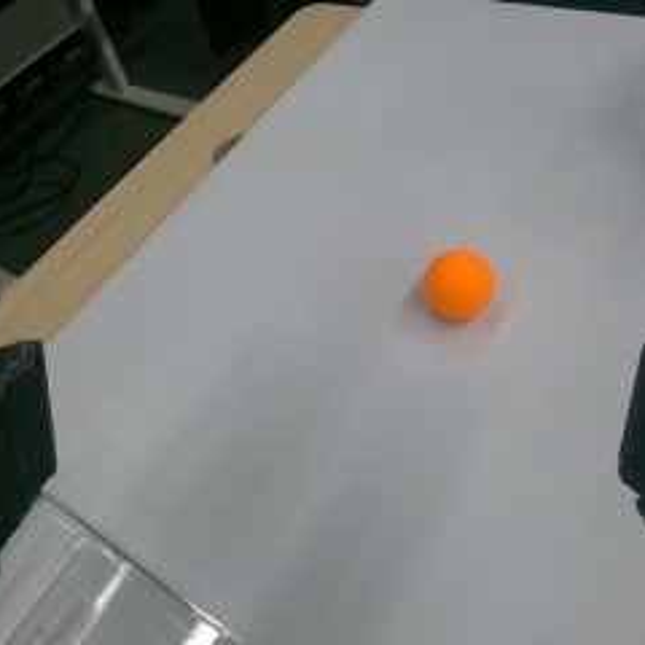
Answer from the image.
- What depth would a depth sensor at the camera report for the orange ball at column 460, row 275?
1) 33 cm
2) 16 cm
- 1
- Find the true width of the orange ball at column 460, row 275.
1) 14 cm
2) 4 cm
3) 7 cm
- 2
